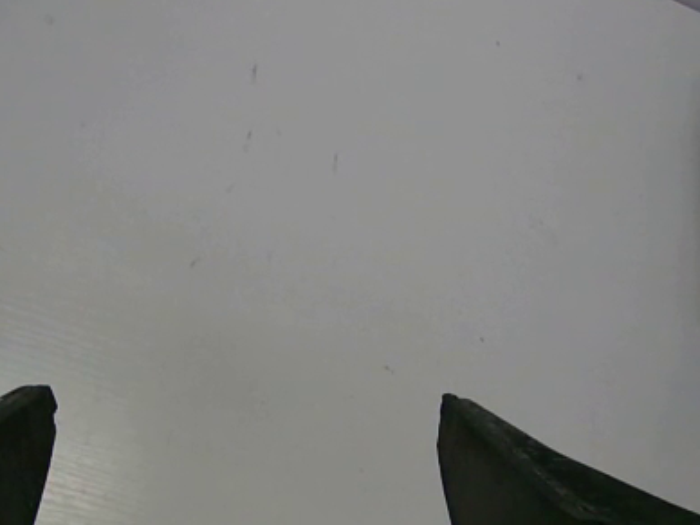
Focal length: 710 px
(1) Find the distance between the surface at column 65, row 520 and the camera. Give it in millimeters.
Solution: ~347 millimeters.
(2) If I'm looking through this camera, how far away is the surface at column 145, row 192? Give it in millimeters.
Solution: ~440 millimeters.
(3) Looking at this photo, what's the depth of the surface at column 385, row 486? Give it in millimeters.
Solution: ~425 millimeters.
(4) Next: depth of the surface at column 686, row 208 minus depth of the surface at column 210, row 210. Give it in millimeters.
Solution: ~174 millimeters.
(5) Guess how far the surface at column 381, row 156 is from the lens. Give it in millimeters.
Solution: ~525 millimeters.
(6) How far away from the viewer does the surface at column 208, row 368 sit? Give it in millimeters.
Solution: ~411 millimeters.
